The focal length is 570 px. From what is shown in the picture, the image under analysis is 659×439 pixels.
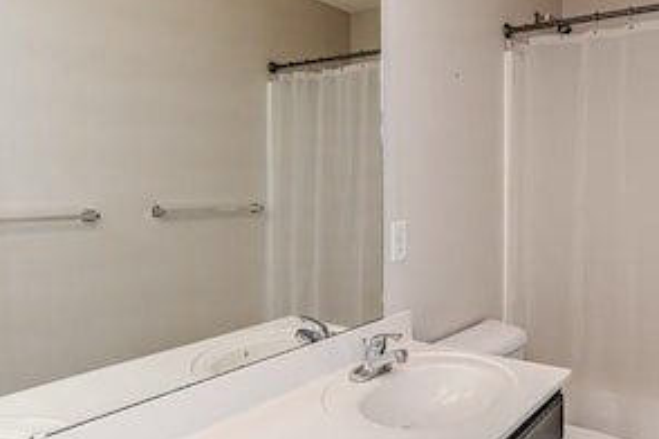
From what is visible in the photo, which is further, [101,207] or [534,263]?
[534,263]

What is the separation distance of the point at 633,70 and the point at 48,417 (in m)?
2.08

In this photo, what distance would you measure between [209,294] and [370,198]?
55 cm

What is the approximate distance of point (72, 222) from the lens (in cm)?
111

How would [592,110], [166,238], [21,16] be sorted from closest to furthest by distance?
[21,16], [166,238], [592,110]

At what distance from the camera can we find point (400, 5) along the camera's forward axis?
5.51 ft

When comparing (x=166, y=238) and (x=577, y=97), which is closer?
(x=166, y=238)

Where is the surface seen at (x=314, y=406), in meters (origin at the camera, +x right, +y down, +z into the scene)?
(-0.02, 0.42, 1.31)

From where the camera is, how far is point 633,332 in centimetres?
206

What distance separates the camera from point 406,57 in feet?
5.61

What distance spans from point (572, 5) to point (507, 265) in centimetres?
141

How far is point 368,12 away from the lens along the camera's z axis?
5.20ft

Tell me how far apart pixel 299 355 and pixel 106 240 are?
20.9 inches

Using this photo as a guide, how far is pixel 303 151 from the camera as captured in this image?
150cm

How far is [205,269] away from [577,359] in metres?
1.62

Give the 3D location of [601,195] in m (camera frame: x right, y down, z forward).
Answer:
(1.08, -0.09, 2.09)

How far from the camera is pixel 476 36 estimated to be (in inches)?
80.5

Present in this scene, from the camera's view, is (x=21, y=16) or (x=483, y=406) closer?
(x=21, y=16)

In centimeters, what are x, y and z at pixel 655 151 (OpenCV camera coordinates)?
(123, -26, 196)

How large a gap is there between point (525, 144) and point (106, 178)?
1.68 meters

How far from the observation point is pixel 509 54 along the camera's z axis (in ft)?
7.36

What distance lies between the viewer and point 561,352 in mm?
2230

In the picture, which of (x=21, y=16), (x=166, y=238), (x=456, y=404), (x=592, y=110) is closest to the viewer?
(x=21, y=16)
